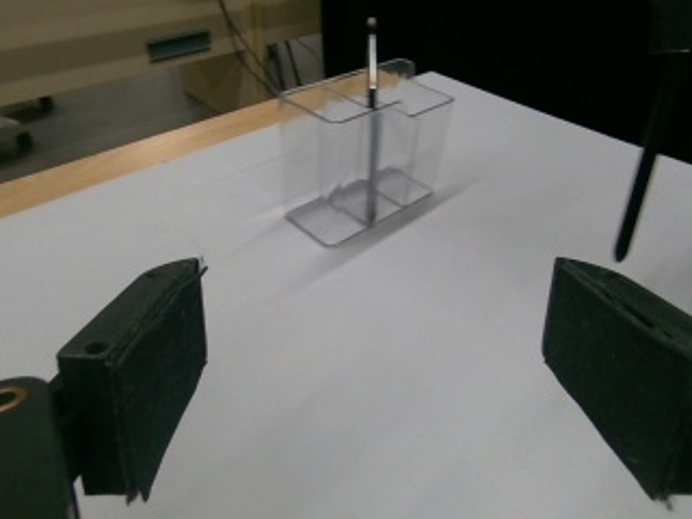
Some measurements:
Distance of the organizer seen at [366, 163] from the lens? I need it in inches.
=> 12.8 in
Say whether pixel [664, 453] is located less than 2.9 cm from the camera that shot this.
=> no
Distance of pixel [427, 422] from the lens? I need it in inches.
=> 9.8 in
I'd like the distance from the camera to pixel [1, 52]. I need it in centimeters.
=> 113.8 cm
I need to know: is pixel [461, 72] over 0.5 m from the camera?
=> yes
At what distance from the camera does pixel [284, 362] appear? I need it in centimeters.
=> 27.3 cm
